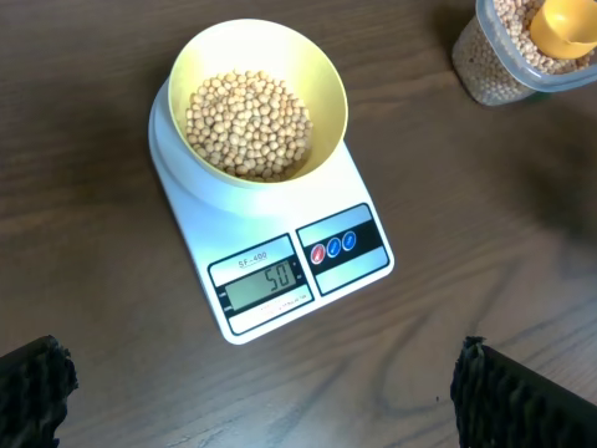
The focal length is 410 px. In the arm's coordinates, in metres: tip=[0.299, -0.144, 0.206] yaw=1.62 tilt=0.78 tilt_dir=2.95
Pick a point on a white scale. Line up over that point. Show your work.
White scale: at (290, 248)
Where the gripper would land: (197, 354)
Gap right in the image ≈ 0.064 m
Gap up in the image ≈ 0.077 m
Image right, in the arm's axes = (cos(yaw), sin(yaw)) = (cos(1.62), sin(1.62)) = (-0.049, 0.999)
Image up, in the arm's axes = (-sin(yaw), cos(yaw)) = (-0.999, -0.049)
Move = gap right * image right + gap up * image up = 0.064 * (-0.049, 0.999) + 0.077 * (-0.999, -0.049) = (-0.080, 0.060) m
Goal = tip + move = (0.299, -0.144) + (-0.080, 0.060) = (0.219, -0.084) m
Distance to move = sqrt((-0.080)^2 + 0.060^2) = 0.100 m
Already lined up (within 0.02 m)? 0.100 >= 0.02, so no
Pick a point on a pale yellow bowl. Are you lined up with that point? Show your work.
Pale yellow bowl: at (248, 44)
Where the gripper would land: (197, 354)
Gap right in the image ≈ 0.018 m
Gap up in the image ≈ 0.211 m
Image right, in the arm's axes = (cos(yaw), sin(yaw)) = (cos(1.62), sin(1.62)) = (-0.049, 0.999)
Image up, in the arm's axes = (-sin(yaw), cos(yaw)) = (-0.999, -0.049)
Move = gap right * image right + gap up * image up = 0.018 * (-0.049, 0.999) + 0.211 * (-0.999, -0.049) = (-0.212, 0.008) m
Goal = tip + move = (0.299, -0.144) + (-0.212, 0.008) = (0.087, -0.136) m
Distance to move = sqrt((-0.212)^2 + 0.008^2) = 0.212 m
Lined up (within 0.02 m)? 0.212 >= 0.02, so no
